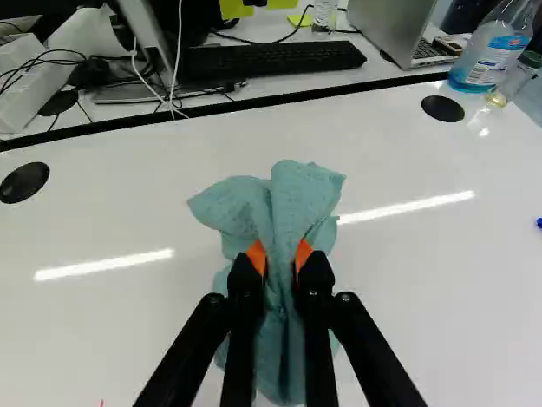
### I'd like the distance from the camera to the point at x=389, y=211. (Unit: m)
I'd say 0.312 m.

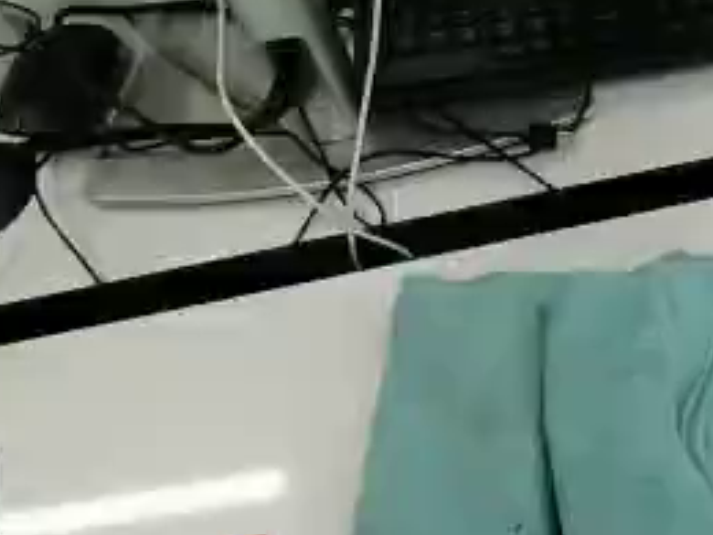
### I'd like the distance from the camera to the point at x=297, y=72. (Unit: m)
I'd say 0.426 m.

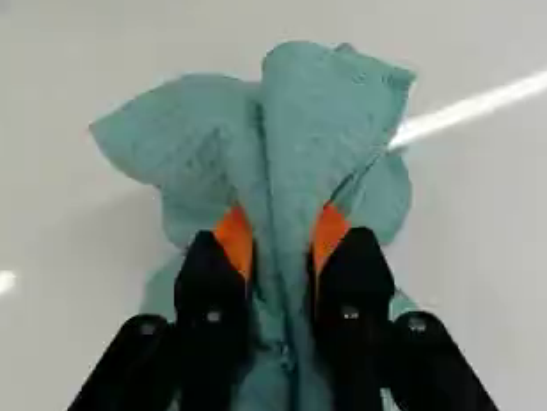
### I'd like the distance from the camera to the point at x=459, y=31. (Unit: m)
I'd say 0.303 m.

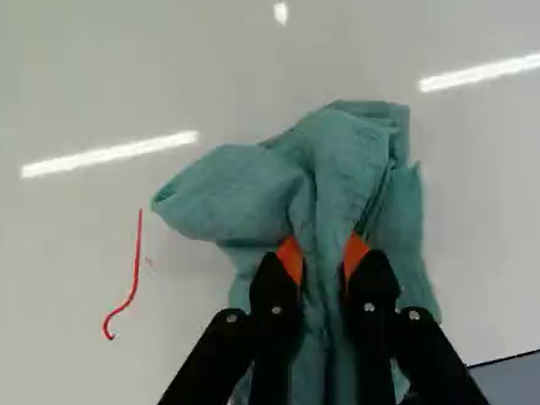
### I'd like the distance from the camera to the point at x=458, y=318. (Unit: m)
I'd say 0.173 m.

